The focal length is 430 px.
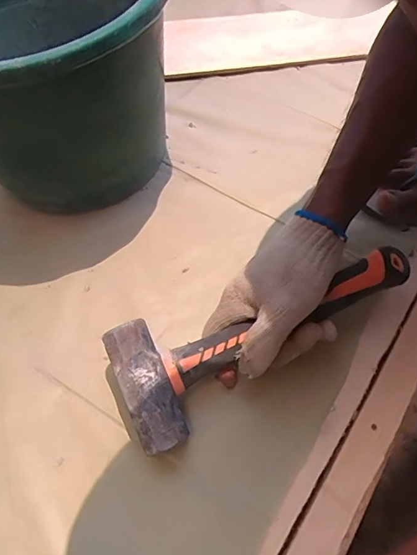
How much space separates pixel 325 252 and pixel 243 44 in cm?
45.5

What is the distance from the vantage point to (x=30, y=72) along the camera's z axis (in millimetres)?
300

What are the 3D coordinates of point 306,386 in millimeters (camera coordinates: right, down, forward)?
(89, 94, 400)

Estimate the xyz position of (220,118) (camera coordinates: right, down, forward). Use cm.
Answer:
(1.9, -23.0, 59.6)

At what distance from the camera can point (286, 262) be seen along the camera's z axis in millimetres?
366

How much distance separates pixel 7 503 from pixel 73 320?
0.15 metres

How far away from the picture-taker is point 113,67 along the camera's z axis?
1.128 ft

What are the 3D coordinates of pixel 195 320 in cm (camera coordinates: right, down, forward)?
(-1.1, 3.9, 44.1)

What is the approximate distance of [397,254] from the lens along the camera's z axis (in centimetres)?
40.7

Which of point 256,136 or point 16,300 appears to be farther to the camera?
point 256,136

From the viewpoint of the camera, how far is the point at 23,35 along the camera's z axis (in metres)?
0.52

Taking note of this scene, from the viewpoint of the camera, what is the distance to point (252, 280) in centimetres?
37.0

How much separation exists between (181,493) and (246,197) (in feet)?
1.03

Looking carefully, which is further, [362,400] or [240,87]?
[240,87]

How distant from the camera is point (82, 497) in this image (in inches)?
14.41

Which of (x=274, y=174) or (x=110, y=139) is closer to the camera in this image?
(x=110, y=139)

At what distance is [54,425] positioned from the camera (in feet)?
1.30

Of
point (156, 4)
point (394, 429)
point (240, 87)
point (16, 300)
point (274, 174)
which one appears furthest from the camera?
point (240, 87)

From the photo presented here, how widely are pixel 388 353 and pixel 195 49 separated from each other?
515mm

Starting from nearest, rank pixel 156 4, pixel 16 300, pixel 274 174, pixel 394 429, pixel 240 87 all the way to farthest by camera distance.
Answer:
pixel 156 4 → pixel 394 429 → pixel 16 300 → pixel 274 174 → pixel 240 87

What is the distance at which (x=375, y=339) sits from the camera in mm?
418

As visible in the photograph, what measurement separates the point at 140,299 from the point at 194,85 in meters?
0.36

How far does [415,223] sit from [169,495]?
0.37 metres
